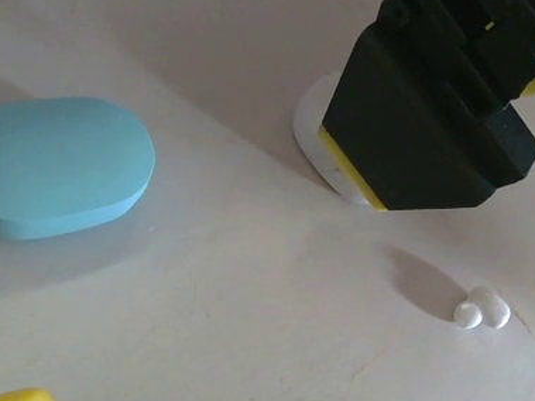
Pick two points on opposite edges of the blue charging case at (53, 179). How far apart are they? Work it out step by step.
Real size ≈ 4.3 cm
Endpoints: (42, 99), (61, 234)
Apparent size = √((61 - 42)² + (234 - 99)²) = 136 px
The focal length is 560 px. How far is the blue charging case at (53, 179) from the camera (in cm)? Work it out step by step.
Depth = focal length · real size / apparent size = 560 · 4.3 / 136 = 17.7 cm
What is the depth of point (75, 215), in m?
0.168
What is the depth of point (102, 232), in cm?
19.2
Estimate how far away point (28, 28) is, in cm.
20.6
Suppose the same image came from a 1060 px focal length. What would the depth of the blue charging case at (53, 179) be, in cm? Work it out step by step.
Depth = focal length · real size / apparent size = 1060 · 4.3 / 136 = 33.5 cm
